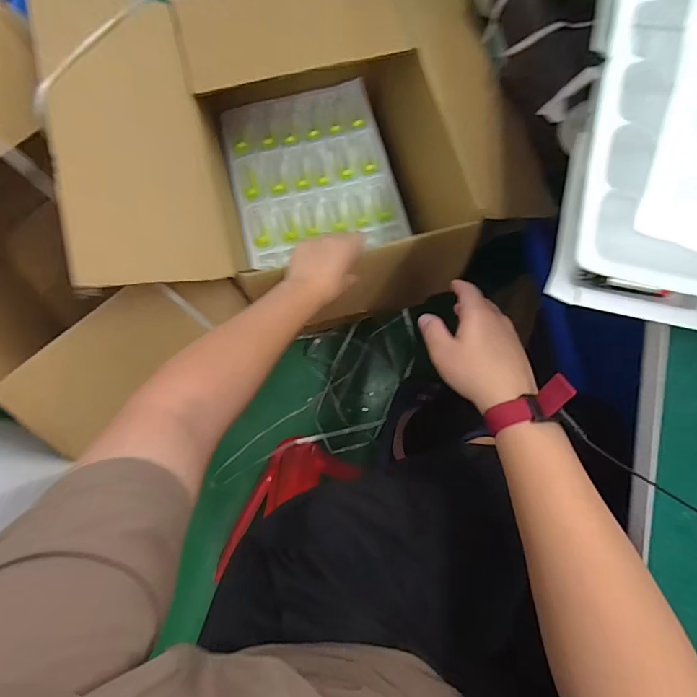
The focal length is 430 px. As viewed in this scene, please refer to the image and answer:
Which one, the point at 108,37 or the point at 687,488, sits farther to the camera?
the point at 108,37

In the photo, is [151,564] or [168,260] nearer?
[151,564]

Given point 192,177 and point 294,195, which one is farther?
point 294,195

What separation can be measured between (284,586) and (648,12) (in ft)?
1.89

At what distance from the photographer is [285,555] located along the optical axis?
1.535ft

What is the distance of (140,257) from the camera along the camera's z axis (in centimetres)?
56.4

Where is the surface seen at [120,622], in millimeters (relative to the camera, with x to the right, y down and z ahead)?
(-107, 129, 204)

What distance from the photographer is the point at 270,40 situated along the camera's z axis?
2.370 feet

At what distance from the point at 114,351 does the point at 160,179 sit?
0.26 metres

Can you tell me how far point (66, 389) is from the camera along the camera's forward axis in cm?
64.0

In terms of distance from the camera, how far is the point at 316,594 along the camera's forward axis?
1.399 feet

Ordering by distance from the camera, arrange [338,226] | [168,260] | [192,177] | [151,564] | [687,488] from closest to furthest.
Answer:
1. [151,564]
2. [687,488]
3. [168,260]
4. [192,177]
5. [338,226]

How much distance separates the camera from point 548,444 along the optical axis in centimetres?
32.1

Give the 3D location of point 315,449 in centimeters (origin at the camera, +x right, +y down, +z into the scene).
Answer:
(-7.6, 23.4, 100.0)

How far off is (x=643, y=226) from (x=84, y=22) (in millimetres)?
769

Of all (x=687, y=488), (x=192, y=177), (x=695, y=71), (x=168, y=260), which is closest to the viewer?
(x=695, y=71)

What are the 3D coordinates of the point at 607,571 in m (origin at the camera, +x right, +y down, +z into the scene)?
(0.167, 0.144, 0.281)

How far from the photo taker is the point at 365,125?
3.040 ft

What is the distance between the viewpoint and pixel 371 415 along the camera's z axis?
108.0 centimetres

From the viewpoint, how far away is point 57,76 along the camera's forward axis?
1.864ft

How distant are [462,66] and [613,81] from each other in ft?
1.62

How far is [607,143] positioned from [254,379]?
0.36m

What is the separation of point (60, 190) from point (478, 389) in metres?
0.56
